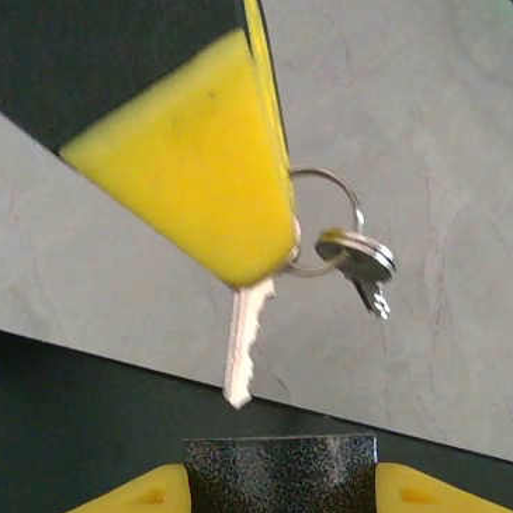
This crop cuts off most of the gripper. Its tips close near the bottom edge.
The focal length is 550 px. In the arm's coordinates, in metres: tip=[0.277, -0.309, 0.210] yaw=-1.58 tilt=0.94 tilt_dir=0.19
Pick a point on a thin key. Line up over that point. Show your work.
Thin key: pixel (250, 298)
Where the gripper would land: (286, 501)
Error right in the picture ≈ -0.003 m
Error up in the picture ≈ 0.034 m
Picture right, in the arm's axes = (cos(yaw), sin(yaw)) = (cos(-1.58), sin(-1.58)) = (-0.009, -1.000)
Picture up, in the arm's axes = (-sin(yaw), cos(yaw)) = (1.000, -0.009)
Move = error right × picture right + error up × picture up = -0.003 × (-0.009, -1.000) + 0.034 × (1.000, -0.009) = (0.034, 0.003) m
Goal = tip + move = (0.277, -0.309) + (0.034, 0.003) = (0.311, -0.306) m
Length of the move = √(0.034² + 0.003²) = 0.034 m
Lined up before the move (within 0.02 m)? 0.034 ≥ 0.02, so no
